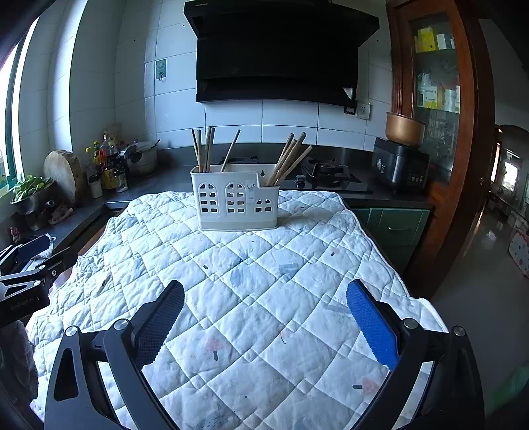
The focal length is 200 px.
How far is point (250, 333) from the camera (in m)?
0.250
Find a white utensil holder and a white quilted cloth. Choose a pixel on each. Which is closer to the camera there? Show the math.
White utensil holder: pixel (234, 200), depth ~ 44.0 cm
White quilted cloth: pixel (265, 345), depth ~ 23.5 cm
Compare the depths: 23.5 < 44.0
Closer to the camera: white quilted cloth
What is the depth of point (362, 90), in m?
0.942
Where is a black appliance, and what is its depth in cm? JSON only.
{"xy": [401, 166], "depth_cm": 74.6}
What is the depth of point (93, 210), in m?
0.641
